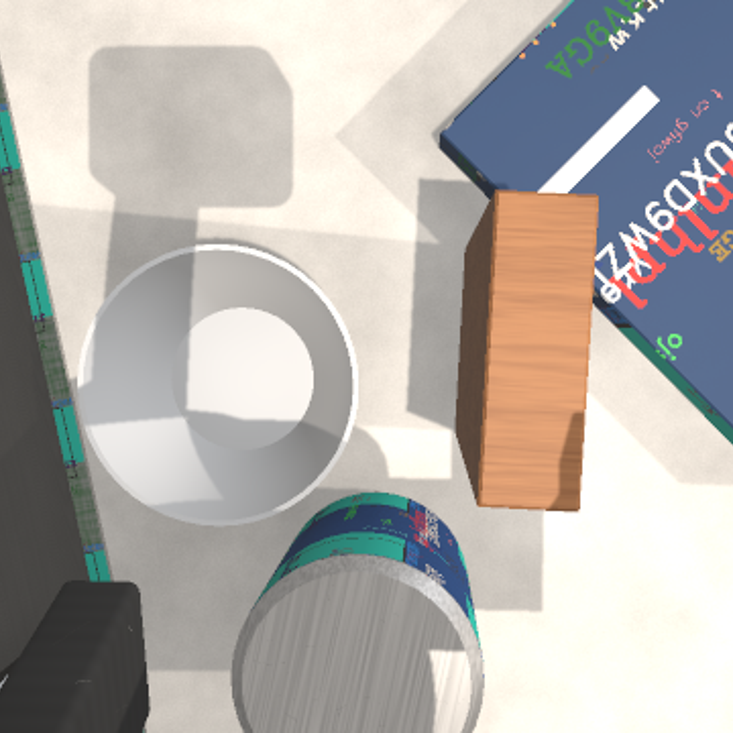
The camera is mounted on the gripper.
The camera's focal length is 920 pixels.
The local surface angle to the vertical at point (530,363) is 90 deg.
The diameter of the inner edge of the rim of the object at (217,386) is 96 millimetres.
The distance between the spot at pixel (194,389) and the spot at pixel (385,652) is 150 millimetres.
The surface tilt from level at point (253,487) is 66 deg.
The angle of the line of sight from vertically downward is 4 deg.
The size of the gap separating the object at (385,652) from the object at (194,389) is 11 millimetres.
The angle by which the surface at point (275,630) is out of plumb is 90 deg.
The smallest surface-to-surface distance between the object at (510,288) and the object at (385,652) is 32 millimetres.
